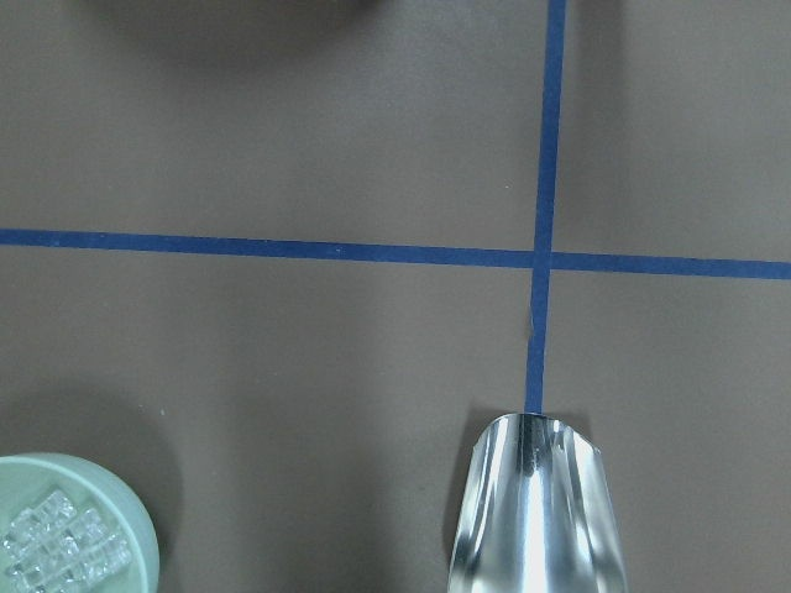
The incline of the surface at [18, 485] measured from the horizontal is 10°.
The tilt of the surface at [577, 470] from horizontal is 21°.
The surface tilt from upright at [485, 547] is 72°.
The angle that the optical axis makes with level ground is 86°.
